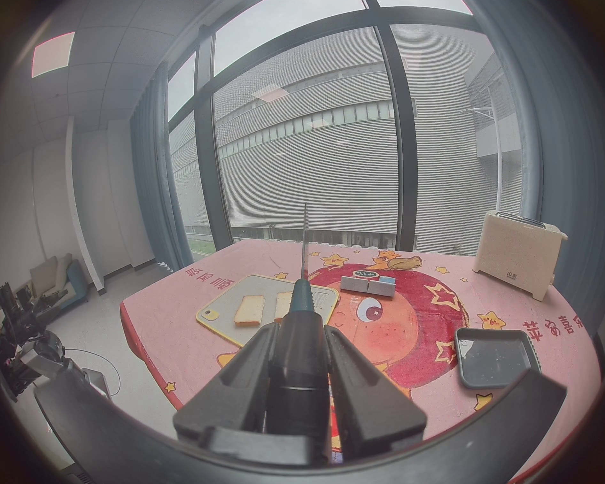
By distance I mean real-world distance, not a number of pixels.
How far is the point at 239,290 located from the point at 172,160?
2.075 metres

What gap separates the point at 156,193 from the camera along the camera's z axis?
140.4cm

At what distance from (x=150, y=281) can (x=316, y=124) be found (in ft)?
9.302

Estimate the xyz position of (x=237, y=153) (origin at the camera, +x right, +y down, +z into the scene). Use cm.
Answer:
(-49.6, -68.1, 113.6)

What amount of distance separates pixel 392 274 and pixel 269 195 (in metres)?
0.965

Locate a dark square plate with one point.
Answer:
(497,357)

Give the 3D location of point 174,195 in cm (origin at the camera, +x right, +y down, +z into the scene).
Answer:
(-132.5, -48.6, 143.8)

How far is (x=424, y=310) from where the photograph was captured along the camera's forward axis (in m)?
0.259

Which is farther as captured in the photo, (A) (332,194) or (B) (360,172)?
(A) (332,194)

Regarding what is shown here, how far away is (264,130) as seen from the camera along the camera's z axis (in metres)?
0.969

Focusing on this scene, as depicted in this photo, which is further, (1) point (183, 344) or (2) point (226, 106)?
(2) point (226, 106)

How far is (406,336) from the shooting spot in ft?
0.717

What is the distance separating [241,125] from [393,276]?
133.5 centimetres

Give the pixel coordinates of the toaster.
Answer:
(517, 252)

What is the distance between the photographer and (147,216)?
180.9 cm

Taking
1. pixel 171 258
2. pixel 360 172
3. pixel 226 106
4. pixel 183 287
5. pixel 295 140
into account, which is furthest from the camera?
pixel 171 258

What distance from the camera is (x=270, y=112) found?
90.4 cm

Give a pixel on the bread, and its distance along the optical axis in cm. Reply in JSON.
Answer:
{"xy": [251, 310], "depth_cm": 30.0}

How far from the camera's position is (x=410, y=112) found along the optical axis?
51.0 cm

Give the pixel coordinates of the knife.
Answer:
[304, 242]

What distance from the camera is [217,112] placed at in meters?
1.086
